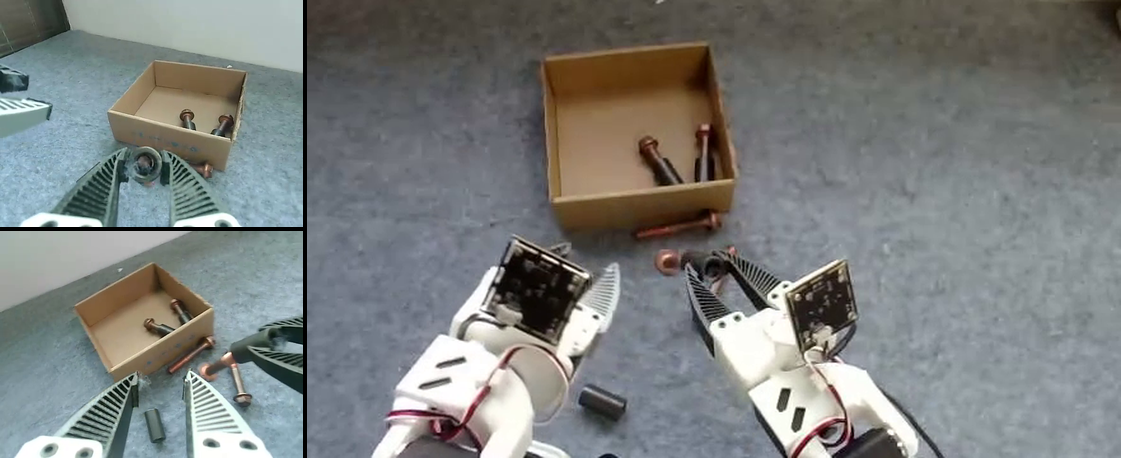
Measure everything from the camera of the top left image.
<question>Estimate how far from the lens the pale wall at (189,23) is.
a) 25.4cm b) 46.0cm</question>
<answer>b)</answer>
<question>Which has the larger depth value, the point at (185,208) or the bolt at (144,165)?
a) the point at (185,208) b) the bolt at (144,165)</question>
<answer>b)</answer>
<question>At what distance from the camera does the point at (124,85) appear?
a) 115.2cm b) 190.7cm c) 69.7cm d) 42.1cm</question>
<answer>d)</answer>
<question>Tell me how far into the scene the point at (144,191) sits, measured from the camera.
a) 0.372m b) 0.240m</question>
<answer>b)</answer>
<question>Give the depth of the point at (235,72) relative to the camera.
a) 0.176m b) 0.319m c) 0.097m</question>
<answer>b)</answer>
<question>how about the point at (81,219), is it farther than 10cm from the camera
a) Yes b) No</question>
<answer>b)</answer>
